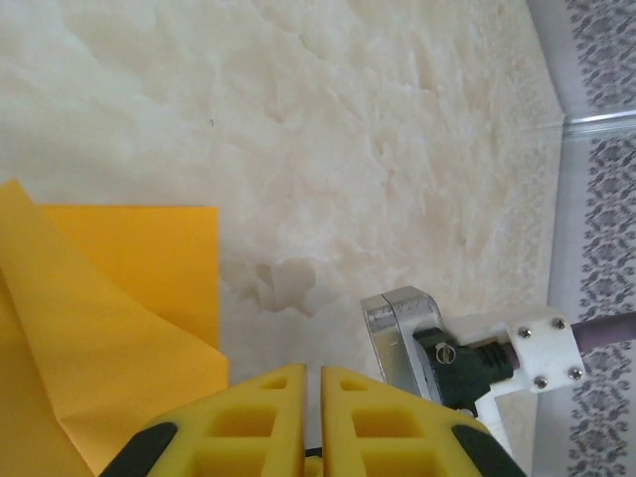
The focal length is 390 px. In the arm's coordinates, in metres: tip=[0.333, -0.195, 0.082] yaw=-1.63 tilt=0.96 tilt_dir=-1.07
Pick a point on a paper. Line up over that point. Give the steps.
Paper: pixel (93, 365)
Going straight down, the gripper lands at: (166, 338)
Offset right in the image ≈ -0.025 m
Offset up in the image ≈ -0.004 m
Image right, in the arm's axes = (cos(yaw), sin(yaw)) = (cos(-1.63), sin(-1.63)) = (-0.059, -0.998)
Image up, in the arm's axes = (-sin(yaw), cos(yaw)) = (0.998, -0.059)
Move = offset right × image right + offset up × image up = -0.025 × (-0.059, -0.998) + (-0.004) × (0.998, -0.059) = (-0.003, 0.025) m
New position = tip + move = (0.333, -0.195) + (-0.003, 0.025) = (0.330, -0.170) m
Distance to move = √((-0.003)² + 0.025²) = 0.025 m
Lined up already (within 0.02 m)? 0.025 ≥ 0.02, so no
